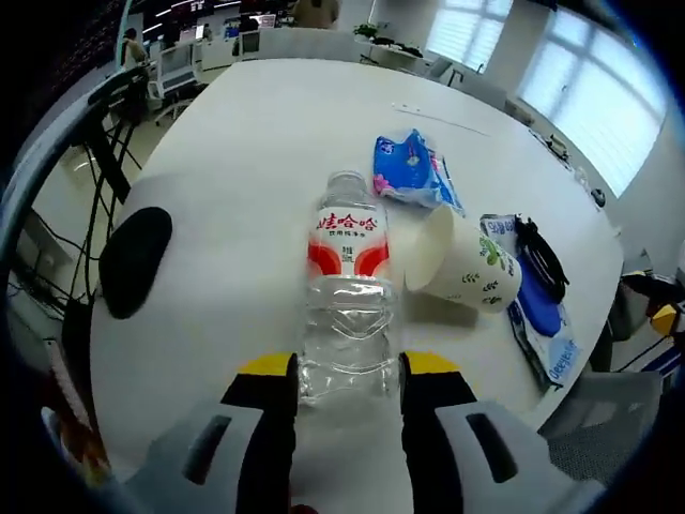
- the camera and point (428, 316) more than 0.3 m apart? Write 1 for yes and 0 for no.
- 0
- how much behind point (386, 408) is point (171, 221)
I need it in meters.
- 0.031 m
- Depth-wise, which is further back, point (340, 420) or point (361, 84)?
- Point (361, 84)
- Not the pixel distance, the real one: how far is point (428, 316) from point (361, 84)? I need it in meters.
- 0.597 m
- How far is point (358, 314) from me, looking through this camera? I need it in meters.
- 0.103 m
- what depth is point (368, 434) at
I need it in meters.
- 0.111 m
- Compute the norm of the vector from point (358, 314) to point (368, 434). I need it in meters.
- 0.088 m
